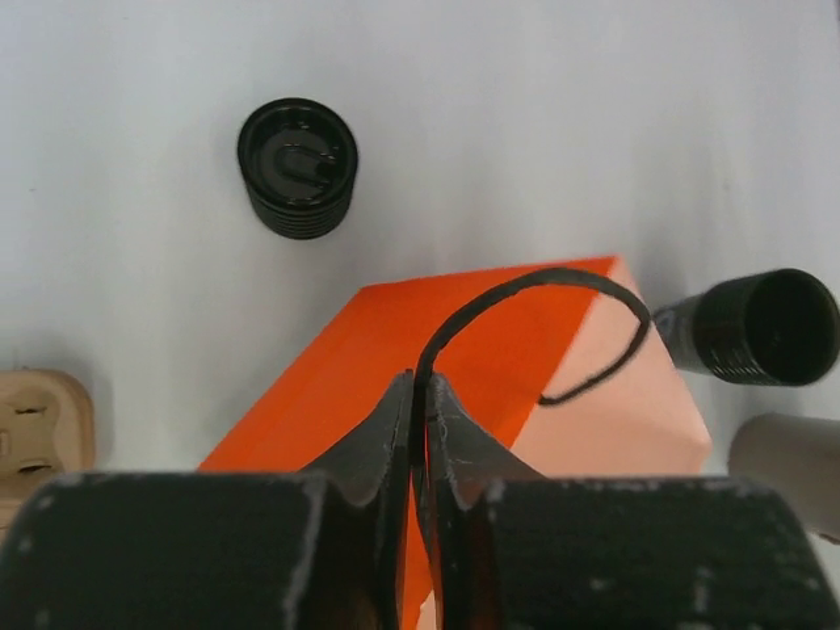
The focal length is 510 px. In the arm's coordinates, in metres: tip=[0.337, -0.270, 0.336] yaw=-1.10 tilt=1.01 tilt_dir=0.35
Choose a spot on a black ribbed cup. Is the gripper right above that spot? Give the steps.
Black ribbed cup: pixel (765, 328)
Going straight down, the gripper lands at: (357, 379)
Gap right in the picture ~ 0.344 m
Gap up in the picture ~ 0.039 m
Picture right, in the arm's axes = (cos(yaw), sin(yaw)) = (cos(-1.10), sin(-1.10)) = (0.454, -0.891)
Picture up, in the arm's axes = (-sin(yaw), cos(yaw)) = (0.891, 0.454)
Move = gap right * picture right + gap up * picture up = 0.344 * (0.454, -0.891) + 0.039 * (0.891, 0.454) = (0.191, -0.289) m
Goal = tip + move = (0.337, -0.270) + (0.191, -0.289) = (0.528, -0.559) m
Distance to move = sqrt(0.191**2 + (-0.289)**2) = 0.346 m
Lined up (within 0.02 m)? 0.346 >= 0.02, so no
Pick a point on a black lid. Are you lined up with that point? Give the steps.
Black lid: pixel (298, 156)
Going straight down, the gripper lands at: (357, 379)
Gap right in the picture ~ -0.051 m
Gap up in the picture ~ 0.176 m
Picture right, in the arm's axes = (cos(yaw), sin(yaw)) = (cos(-1.10), sin(-1.10)) = (0.454, -0.891)
Picture up, in the arm's axes = (-sin(yaw), cos(yaw)) = (0.891, 0.454)
Move = gap right * picture right + gap up * picture up = -0.051 * (0.454, -0.891) + 0.176 * (0.891, 0.454) = (0.134, 0.125) m
Goal = tip + move = (0.337, -0.270) + (0.134, 0.125) = (0.471, -0.145) m
Distance to move = sqrt(0.134**2 + 0.125**2) = 0.183 m
Lined up (within 0.02 m)? 0.183 >= 0.02, so no
